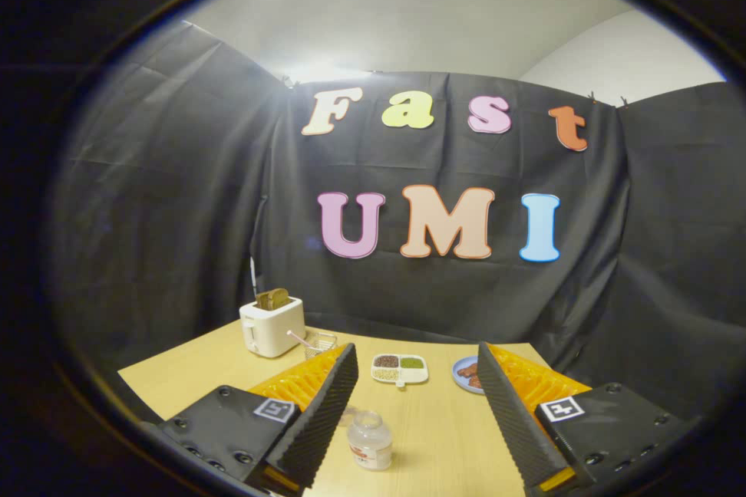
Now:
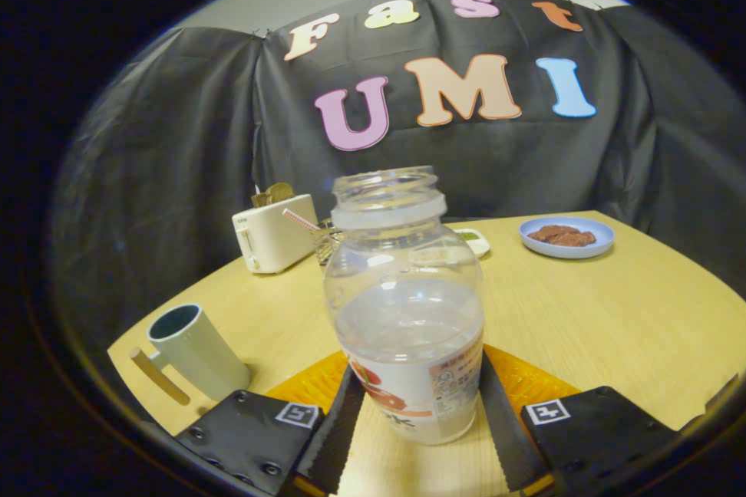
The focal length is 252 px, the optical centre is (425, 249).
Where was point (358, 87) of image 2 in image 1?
[358, 198]
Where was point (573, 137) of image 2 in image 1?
[530, 280]
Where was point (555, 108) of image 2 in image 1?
[521, 252]
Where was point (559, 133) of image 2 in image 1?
[518, 275]
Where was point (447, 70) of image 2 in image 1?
[437, 202]
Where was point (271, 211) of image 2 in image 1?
[273, 317]
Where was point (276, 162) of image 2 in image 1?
[274, 245]
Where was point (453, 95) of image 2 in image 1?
[436, 230]
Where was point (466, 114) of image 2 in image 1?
[442, 251]
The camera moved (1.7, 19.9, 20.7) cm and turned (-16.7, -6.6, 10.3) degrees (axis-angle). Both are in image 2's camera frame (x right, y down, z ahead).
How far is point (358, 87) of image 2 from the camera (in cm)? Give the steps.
Match in image 1: (358, 198)
Lens distortion: too large to triangulate
Depth by eye ≈ 70.7 cm
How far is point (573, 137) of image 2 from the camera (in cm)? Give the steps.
Match in image 1: (530, 280)
Lens distortion: too large to triangulate
Depth by eye ≈ 60.7 cm
